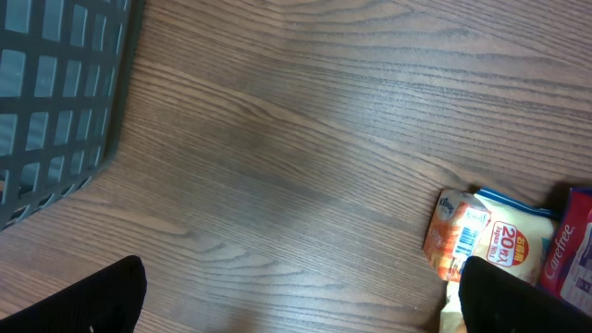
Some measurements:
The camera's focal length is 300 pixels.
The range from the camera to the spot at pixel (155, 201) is 33.0 cm.
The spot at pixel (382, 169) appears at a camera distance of 30.6 cm.
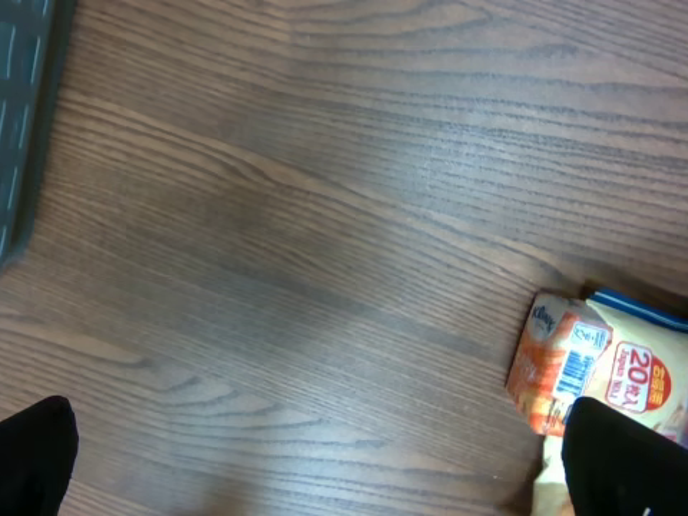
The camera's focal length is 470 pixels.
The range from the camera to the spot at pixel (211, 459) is 33.9 cm.
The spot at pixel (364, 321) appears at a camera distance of 31.9 cm.
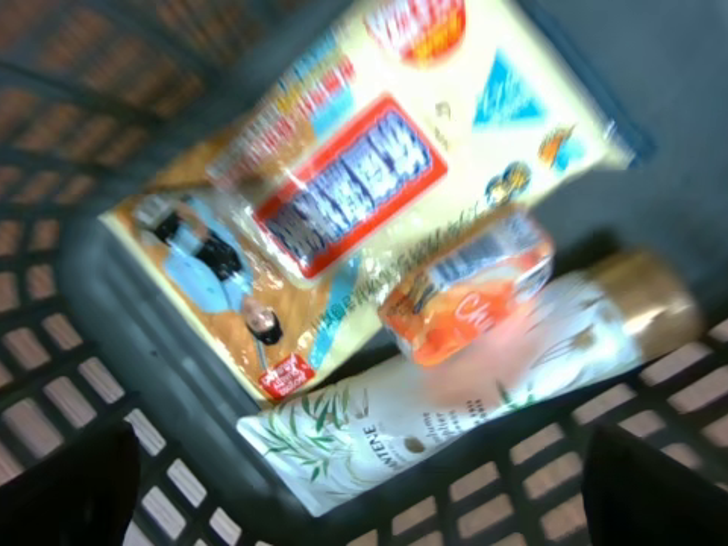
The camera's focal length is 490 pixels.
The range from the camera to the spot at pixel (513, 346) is 22.4 cm.
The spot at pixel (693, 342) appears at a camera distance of 23.4 cm.
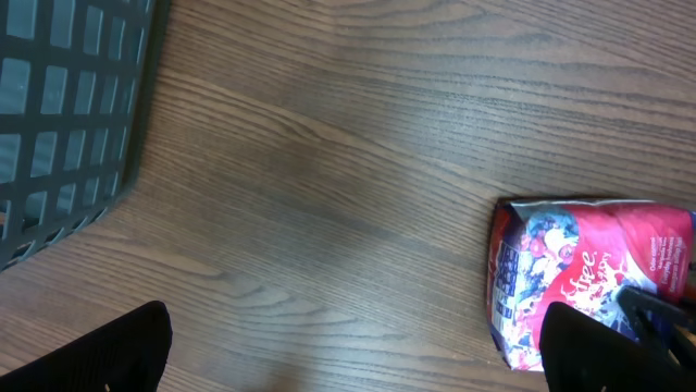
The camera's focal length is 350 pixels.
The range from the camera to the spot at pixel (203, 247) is 33.3 cm.
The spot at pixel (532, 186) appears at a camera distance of 29.8 cm.
